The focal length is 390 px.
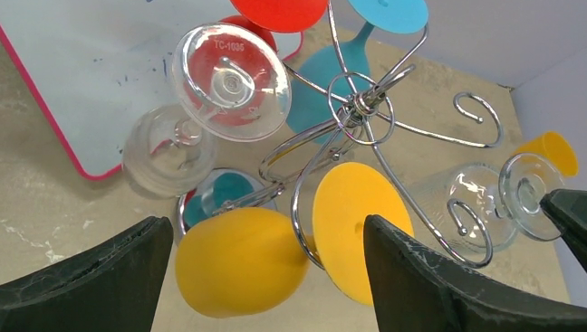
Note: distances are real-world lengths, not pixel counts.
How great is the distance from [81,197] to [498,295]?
0.488m

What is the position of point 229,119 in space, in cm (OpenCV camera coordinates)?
(-3.3, -2.4, 20.0)

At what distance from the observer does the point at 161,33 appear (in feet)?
1.478

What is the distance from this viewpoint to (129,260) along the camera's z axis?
10.7 centimetres

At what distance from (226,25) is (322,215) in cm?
11.4

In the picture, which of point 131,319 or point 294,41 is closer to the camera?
point 131,319

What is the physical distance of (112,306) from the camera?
9.7cm

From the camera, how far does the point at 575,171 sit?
2.179 ft

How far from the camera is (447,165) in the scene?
30.54 inches

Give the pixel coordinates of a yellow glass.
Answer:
[241, 258]

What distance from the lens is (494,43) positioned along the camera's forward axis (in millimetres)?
859

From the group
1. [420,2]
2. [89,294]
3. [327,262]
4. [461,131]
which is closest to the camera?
[89,294]

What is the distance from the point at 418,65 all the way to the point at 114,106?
67.5 cm

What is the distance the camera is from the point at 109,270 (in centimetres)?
9.4

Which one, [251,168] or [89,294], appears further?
[251,168]

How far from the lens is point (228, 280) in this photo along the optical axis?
0.831ft

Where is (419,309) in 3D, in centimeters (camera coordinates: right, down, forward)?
(2.9, 3.3, 8.9)

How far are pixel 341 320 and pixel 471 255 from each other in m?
0.350
